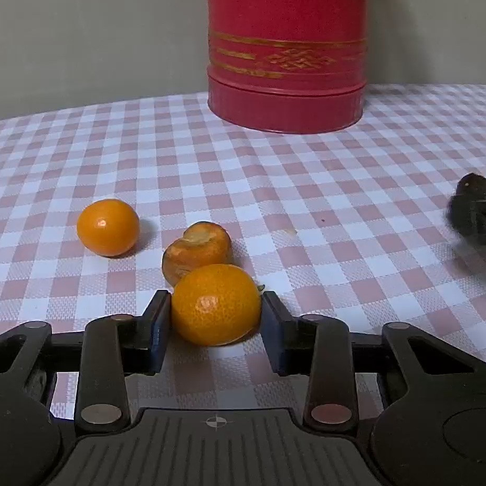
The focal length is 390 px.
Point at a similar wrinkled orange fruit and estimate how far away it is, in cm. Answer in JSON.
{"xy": [215, 304], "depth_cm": 13.8}
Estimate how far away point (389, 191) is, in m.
0.25
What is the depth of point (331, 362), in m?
0.08
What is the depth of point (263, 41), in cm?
29.1
